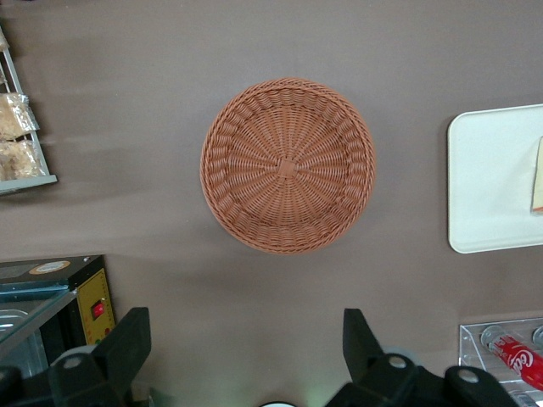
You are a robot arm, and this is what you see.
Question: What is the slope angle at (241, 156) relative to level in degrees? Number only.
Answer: 0

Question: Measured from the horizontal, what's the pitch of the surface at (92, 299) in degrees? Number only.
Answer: 89

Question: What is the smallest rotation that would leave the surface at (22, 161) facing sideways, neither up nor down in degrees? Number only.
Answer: 71

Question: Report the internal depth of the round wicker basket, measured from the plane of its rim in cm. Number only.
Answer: 4.6

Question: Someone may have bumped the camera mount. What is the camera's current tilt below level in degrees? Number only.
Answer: 79

